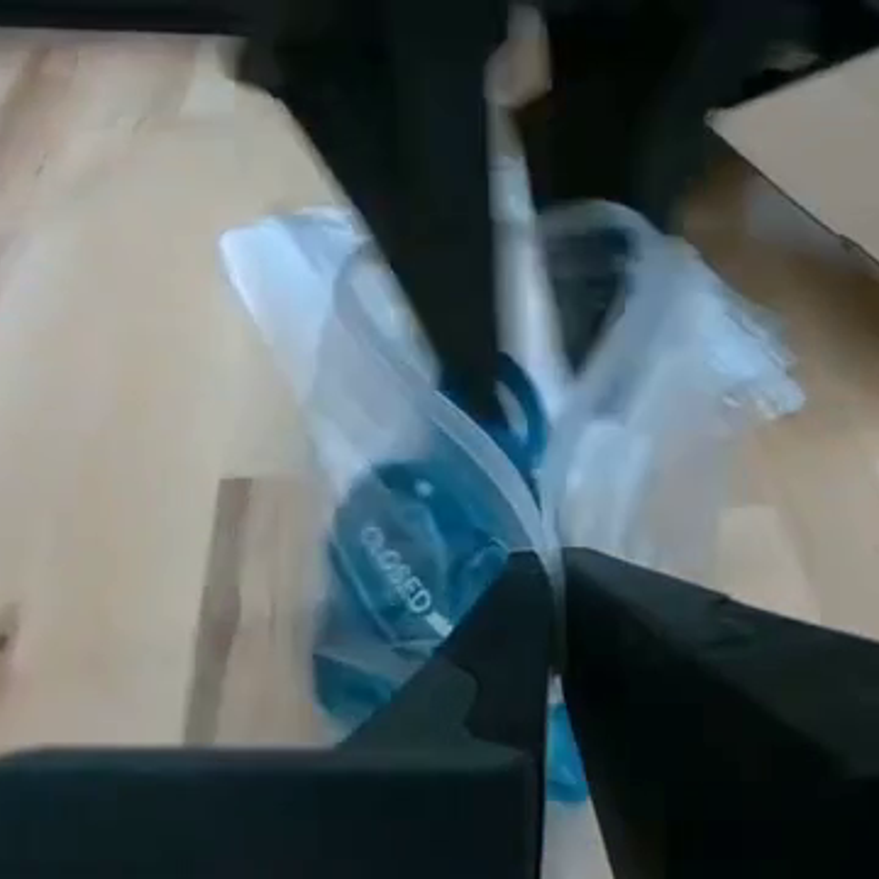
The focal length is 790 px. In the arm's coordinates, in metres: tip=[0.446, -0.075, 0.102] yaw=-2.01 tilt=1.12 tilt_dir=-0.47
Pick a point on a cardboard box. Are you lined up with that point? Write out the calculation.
Cardboard box: pixel (872, 137)
Where the gripper would land if lowered vertically: (491, 832)
Error right in the picture ≈ 0.164 m
Error up in the picture ≈ 0.268 m
Picture right, in the arm's axes = (cos(yaw), sin(yaw)) = (cos(-2.01), sin(-2.01)) = (-0.425, -0.905)
Picture up, in the arm's axes = (-sin(yaw), cos(yaw)) = (0.905, -0.425)
Move = error right · picture right + error up · picture up = 0.164 · (-0.425, -0.905) + 0.268 · (0.905, -0.425) = (0.173, -0.262) m
Goal = tip + move = (0.446, -0.075) + (0.173, -0.262) = (0.619, -0.337) m
Length of the move = √(0.173² + (-0.262)²) = 0.314 m
Lined up (within 0.02 m)? 0.314 ≥ 0.02, so no
